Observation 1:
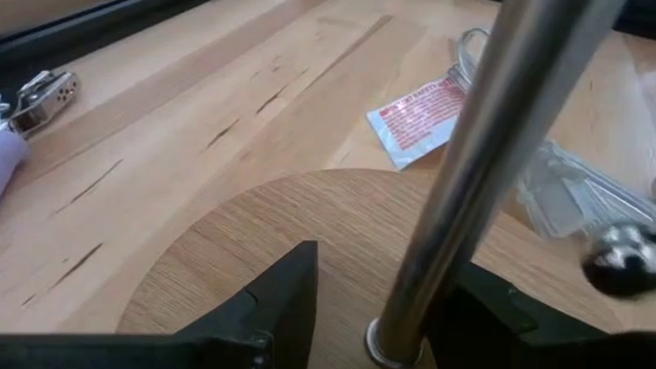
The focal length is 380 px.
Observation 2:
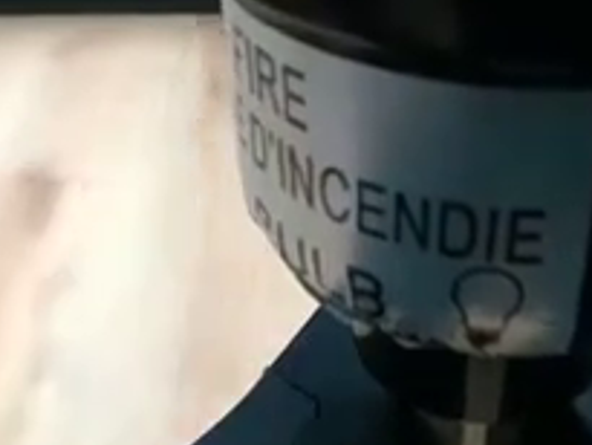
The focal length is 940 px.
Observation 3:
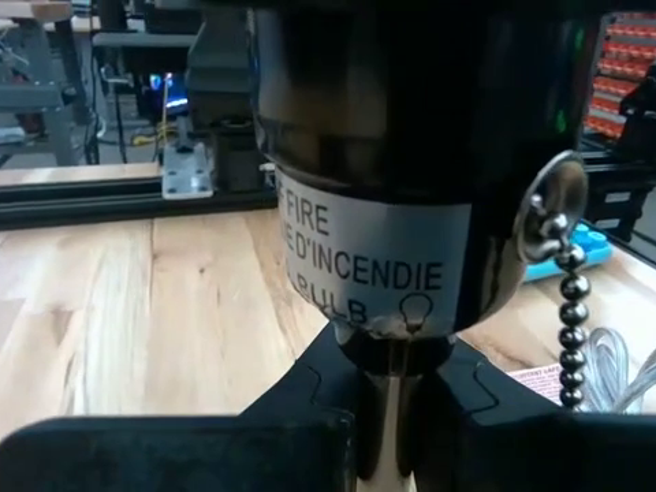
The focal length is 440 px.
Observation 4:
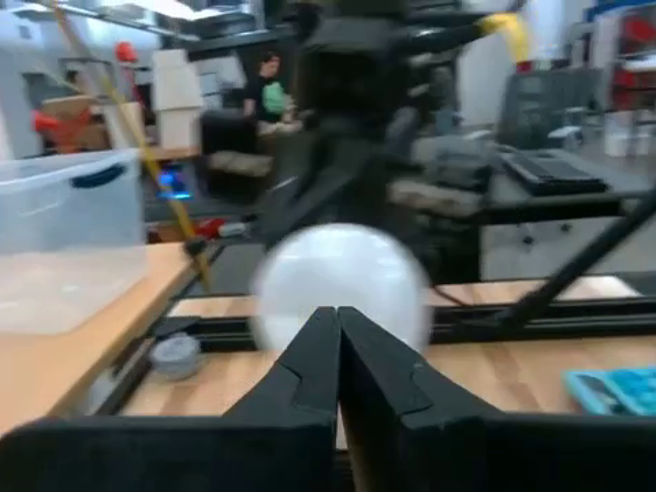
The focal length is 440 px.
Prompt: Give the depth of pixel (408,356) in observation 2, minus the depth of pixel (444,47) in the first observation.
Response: -24.5 cm

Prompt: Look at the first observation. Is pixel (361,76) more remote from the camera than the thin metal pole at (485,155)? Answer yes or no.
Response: yes

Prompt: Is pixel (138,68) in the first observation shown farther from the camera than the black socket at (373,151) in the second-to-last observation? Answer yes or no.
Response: yes

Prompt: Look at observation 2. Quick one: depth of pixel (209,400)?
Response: 23.8 cm

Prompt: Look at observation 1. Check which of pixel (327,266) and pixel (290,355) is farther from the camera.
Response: pixel (327,266)

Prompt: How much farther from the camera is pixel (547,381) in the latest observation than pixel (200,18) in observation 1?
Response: 16.0 cm

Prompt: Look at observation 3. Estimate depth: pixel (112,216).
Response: 39.3 cm

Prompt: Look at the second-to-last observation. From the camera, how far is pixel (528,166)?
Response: 5.3 cm

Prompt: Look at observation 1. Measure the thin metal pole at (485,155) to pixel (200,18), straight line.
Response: 33.0 cm

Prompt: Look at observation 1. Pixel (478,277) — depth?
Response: 7.9 cm

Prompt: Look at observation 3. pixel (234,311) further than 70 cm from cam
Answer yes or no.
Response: no

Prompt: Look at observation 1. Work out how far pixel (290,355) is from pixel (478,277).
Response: 4.1 cm

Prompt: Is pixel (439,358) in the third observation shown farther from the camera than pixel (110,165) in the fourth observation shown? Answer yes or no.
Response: no

